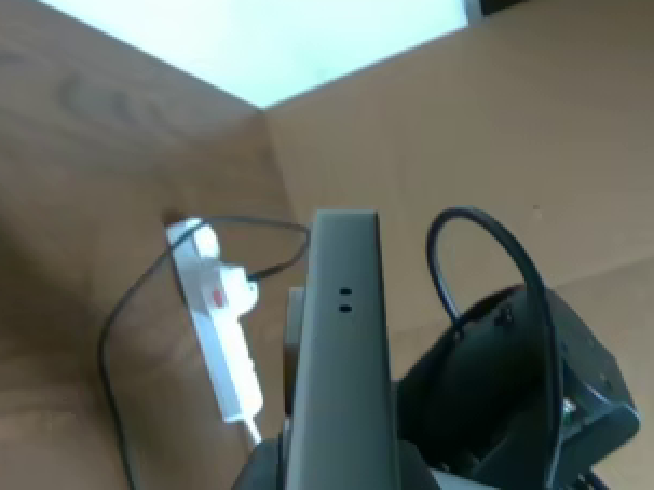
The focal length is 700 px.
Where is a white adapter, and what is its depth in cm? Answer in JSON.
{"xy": [219, 292], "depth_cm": 68.4}
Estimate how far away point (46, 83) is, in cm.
58.9
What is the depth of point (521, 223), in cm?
102.3
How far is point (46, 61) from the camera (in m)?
0.600
